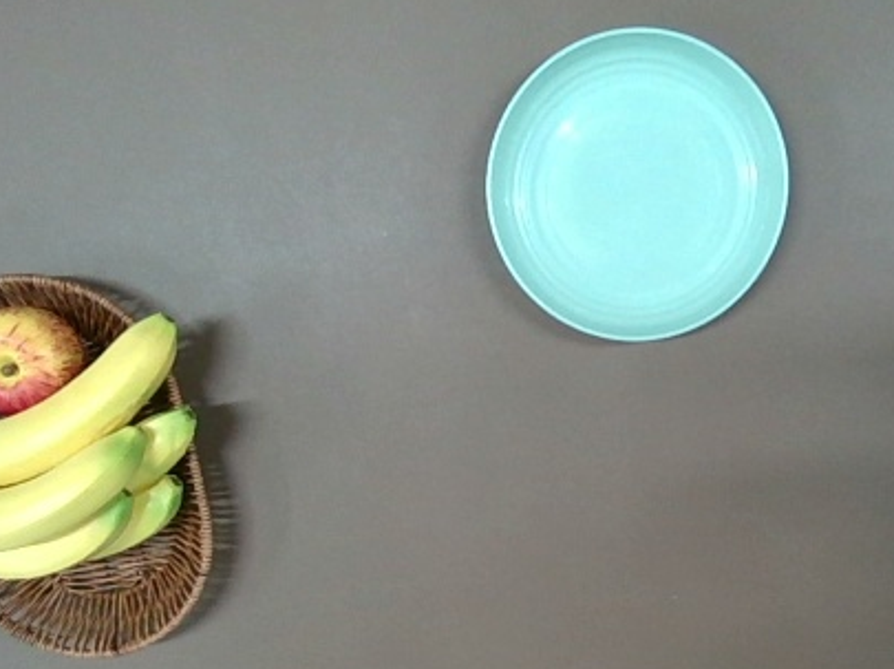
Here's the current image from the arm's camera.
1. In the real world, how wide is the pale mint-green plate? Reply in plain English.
0.200 m wide.
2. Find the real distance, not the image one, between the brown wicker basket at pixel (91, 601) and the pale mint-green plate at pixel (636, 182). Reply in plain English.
Looks like 0.507 m.
